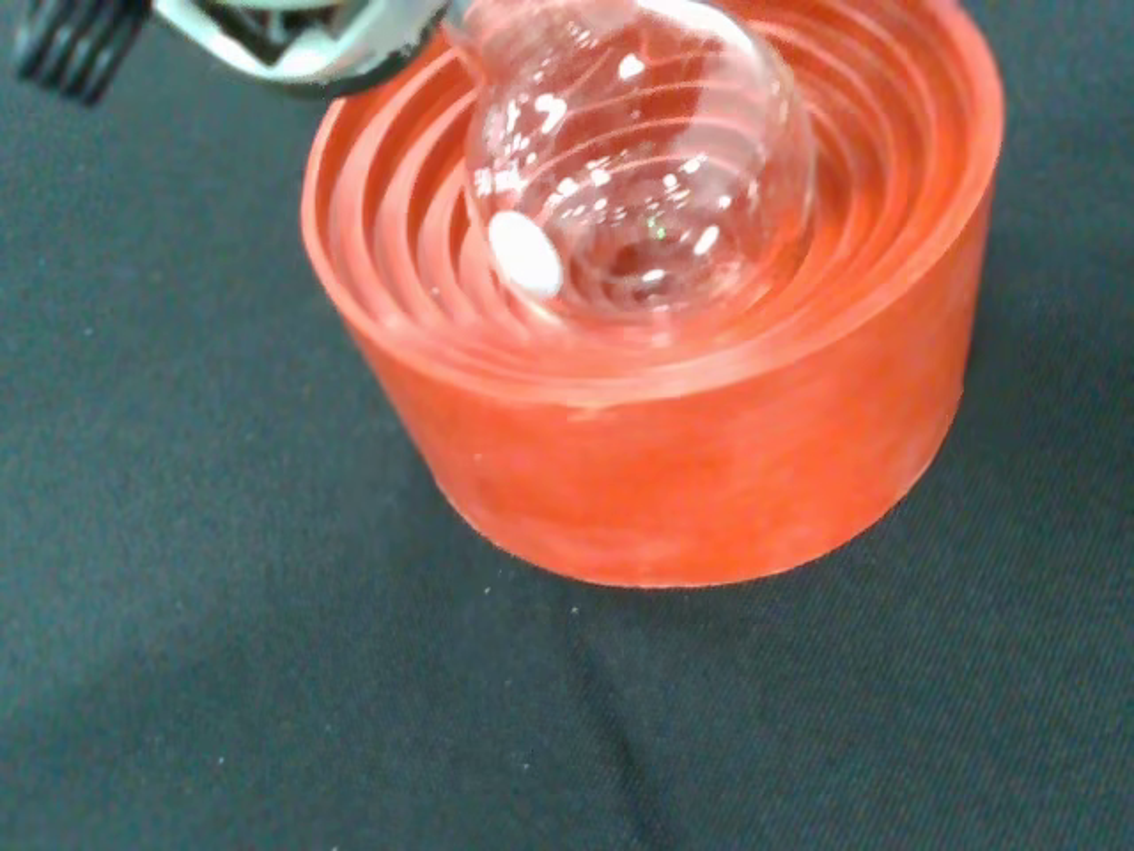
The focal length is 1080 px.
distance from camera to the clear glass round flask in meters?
Roughly 0.143 m.
